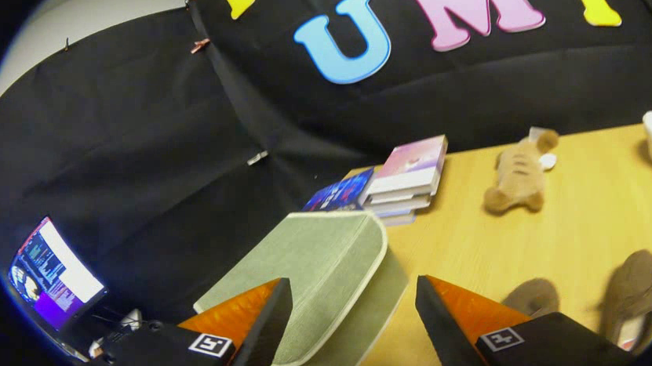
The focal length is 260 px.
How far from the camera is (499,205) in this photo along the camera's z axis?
38.5 centimetres

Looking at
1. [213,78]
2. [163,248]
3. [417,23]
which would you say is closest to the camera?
[417,23]

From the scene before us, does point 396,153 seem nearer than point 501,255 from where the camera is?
No

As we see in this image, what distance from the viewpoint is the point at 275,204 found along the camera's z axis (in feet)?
3.746

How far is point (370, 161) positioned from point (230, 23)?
95.2cm

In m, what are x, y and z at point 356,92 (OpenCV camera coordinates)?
(0.097, -0.351, 0.813)

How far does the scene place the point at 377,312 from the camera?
0.314 meters

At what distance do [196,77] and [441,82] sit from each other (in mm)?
1032

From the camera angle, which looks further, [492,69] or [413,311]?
[492,69]

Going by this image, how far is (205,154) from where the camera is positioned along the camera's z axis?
3.274 feet

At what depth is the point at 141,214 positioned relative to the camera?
0.789 meters

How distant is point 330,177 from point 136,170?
2.730 ft

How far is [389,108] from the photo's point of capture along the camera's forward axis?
2.589 feet

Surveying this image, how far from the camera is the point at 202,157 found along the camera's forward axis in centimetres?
98.5

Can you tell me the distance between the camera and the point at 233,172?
105.7 cm

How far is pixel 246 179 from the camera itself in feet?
3.565

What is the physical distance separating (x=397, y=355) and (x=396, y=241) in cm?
27.6

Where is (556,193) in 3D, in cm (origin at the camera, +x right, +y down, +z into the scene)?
(43.9, 2.9, 34.7)

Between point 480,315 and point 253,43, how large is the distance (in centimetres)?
114.5

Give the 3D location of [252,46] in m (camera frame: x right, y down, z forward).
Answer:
(-0.325, -0.642, 0.900)

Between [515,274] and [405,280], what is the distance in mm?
178

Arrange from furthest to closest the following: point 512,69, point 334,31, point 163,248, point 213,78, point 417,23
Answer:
1. point 213,78
2. point 163,248
3. point 334,31
4. point 417,23
5. point 512,69

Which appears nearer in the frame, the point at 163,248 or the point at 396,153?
the point at 396,153
